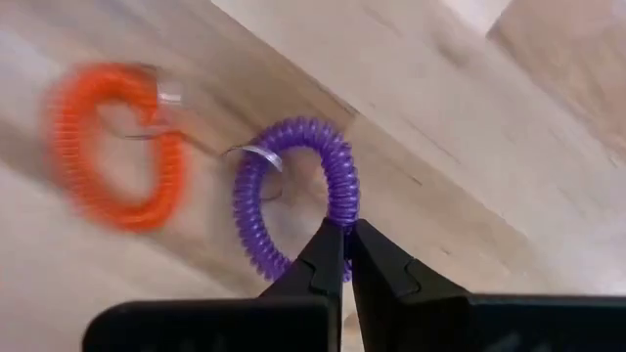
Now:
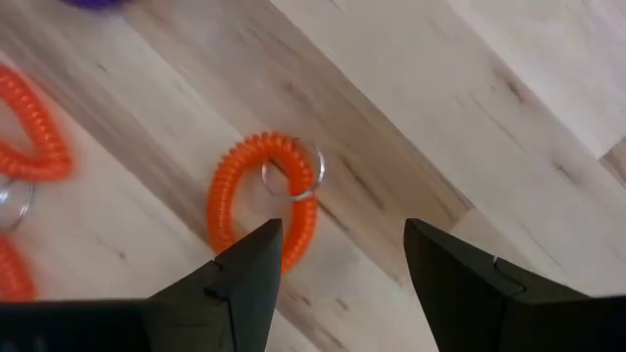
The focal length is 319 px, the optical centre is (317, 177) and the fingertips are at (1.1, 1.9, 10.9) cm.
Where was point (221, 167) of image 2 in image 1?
[56, 117]
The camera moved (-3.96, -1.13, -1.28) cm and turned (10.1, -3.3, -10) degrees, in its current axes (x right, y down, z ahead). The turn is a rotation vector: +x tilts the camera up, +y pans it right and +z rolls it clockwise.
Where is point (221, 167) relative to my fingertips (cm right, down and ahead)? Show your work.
In image 1: (56, 117)
Lens distortion: small
Without the rotation = (56, 117) rotated by (-10.1, 3.3, 10) degrees = (100, 135)
Disparity in x = 100 - 221 = -121 px
Pixels from centre = 100 - 317 = -217 px
Depth = (focal length · move right - pixels from centre · move ahead) / disparity = (319 · (-3.96) - (-217) · (-1.28)) / (-121) = (-1263.24 - 277.76) / (-121) = -1541 / (-121) = 12.7 cm
Right of the camera = (x - centre x) · depth / focal length = (221 - 317) · 12.7 / 319 = -3.8 cm
Down from the camera = (y - centre y) · depth / focal length = (167 - 177) · 12.7 / 319 = -0.4 cm
Offset = (right, down, depth) - fingertips = (-3.8, -0.4, 12.7) - (1.1, 1.9, 10.9) = (-4.9, -2.3, 1.8) cm
Between the fingers? no
